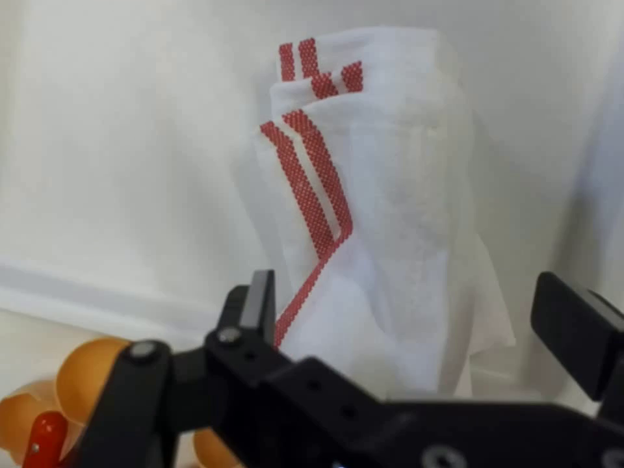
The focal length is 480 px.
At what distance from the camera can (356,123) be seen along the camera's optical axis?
17.9 centimetres

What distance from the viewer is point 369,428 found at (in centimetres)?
7.9

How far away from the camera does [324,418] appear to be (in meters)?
0.081

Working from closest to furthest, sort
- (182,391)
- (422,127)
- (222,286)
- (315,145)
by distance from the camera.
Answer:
1. (182,391)
2. (422,127)
3. (315,145)
4. (222,286)

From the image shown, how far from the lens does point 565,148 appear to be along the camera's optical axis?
23.5 centimetres

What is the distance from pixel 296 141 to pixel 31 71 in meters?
0.155

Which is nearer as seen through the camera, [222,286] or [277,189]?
[277,189]

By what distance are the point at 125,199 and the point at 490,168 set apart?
19.0 centimetres

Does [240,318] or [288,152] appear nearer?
[240,318]

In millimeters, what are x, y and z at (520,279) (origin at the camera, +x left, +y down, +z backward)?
(-107, 24, -245)

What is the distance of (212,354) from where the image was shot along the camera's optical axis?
0.106m

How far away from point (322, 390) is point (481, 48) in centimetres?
20.3

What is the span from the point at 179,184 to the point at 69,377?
0.362ft

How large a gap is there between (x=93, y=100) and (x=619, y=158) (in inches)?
10.37

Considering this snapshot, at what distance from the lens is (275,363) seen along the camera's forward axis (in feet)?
0.333

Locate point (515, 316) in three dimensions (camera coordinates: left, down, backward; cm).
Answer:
(-10.6, 4.3, -24.7)

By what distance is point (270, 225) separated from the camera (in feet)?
0.824

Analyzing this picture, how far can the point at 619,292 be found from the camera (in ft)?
0.730

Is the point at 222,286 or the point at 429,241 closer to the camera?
the point at 429,241

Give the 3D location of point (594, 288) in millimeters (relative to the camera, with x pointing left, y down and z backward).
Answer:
(-133, 26, -224)

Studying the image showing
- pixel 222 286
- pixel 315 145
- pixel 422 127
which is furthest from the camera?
pixel 222 286

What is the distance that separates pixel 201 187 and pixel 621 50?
0.216 meters

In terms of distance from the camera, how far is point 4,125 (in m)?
0.254
